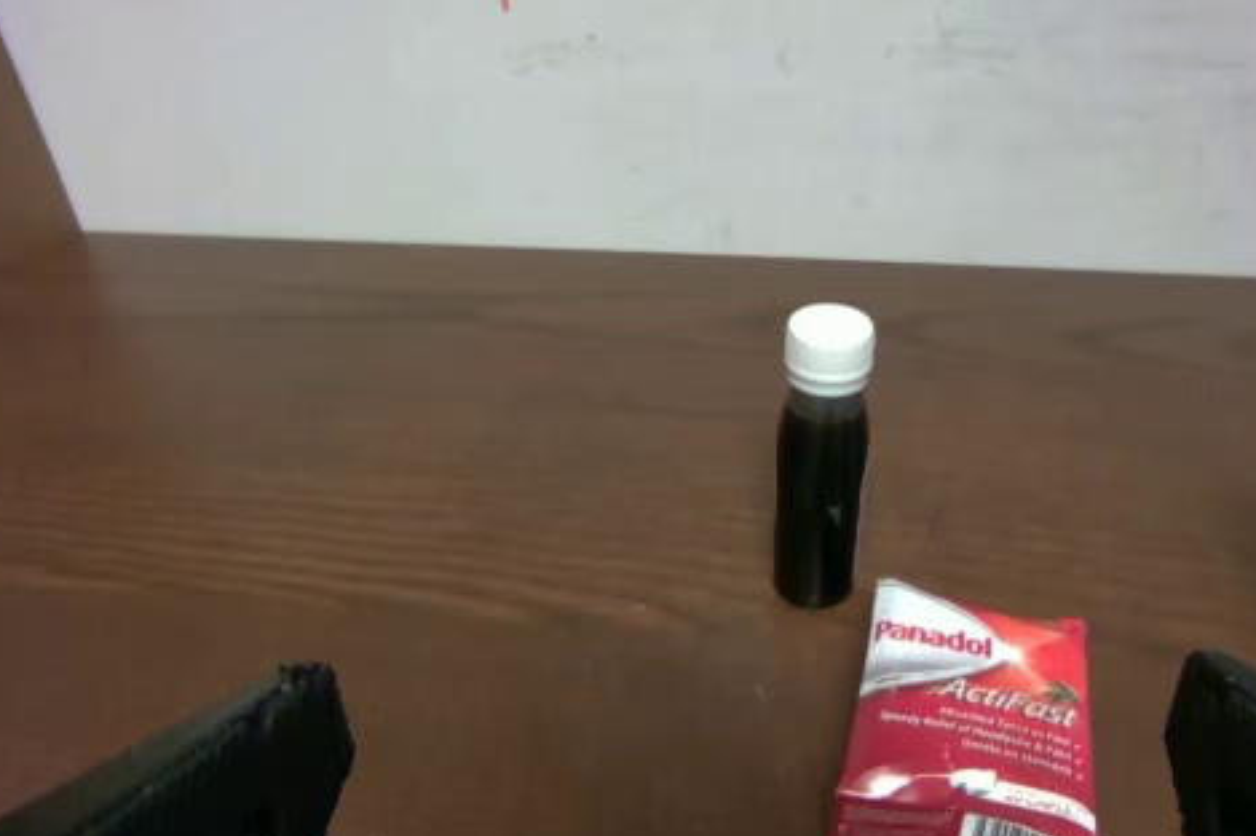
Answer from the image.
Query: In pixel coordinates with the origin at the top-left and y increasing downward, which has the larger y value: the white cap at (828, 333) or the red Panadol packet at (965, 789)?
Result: the red Panadol packet
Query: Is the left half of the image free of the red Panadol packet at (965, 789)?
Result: yes
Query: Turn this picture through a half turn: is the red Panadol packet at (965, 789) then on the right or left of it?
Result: left
